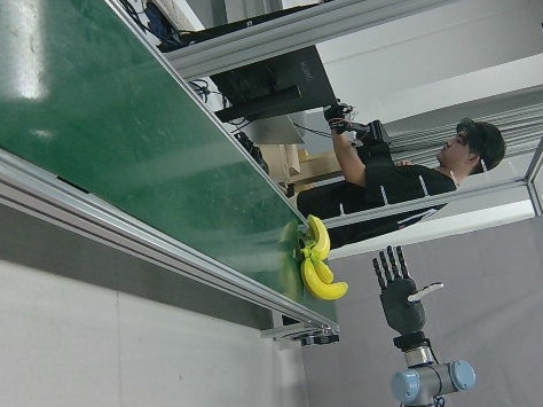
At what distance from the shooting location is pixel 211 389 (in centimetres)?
114.3

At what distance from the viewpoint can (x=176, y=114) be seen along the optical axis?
0.756 m

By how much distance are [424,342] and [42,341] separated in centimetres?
107.6

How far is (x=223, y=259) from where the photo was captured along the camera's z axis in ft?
2.672

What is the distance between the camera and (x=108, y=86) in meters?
0.577

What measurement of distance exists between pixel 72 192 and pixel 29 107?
0.265ft

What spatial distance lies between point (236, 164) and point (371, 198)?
4.003 feet

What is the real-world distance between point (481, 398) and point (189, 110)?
1415mm

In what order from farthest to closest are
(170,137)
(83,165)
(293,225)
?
(293,225) → (170,137) → (83,165)

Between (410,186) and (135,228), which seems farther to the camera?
(410,186)

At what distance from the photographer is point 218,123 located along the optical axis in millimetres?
927

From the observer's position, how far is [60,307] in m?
0.736

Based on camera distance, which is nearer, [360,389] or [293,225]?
[293,225]

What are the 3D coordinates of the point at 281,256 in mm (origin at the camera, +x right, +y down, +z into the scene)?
(22, 117, 1177)

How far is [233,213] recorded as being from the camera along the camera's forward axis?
0.904 m

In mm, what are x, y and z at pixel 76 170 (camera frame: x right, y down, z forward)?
(-179, -31, 487)

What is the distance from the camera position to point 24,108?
0.437 m
